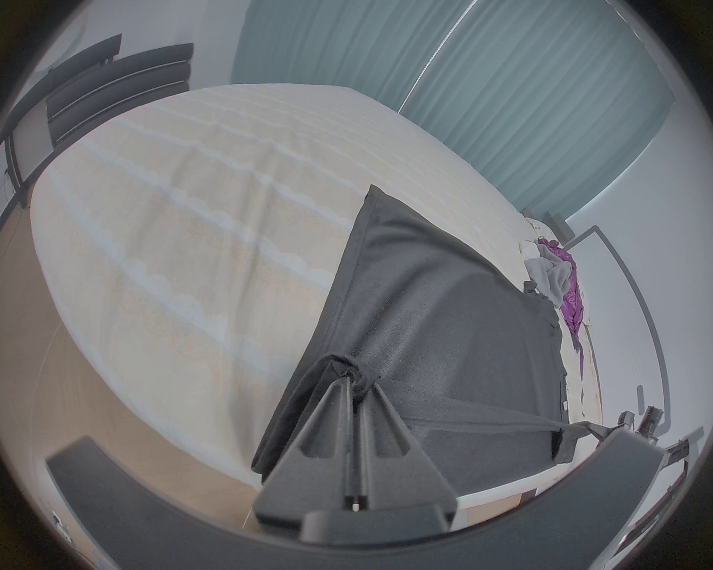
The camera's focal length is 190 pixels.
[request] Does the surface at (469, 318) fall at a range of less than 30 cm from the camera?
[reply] yes
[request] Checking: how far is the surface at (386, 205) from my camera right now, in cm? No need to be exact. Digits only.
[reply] 24
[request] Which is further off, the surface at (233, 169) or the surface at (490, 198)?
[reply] surface at (490, 198)
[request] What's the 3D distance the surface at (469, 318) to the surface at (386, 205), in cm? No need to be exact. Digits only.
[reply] 18
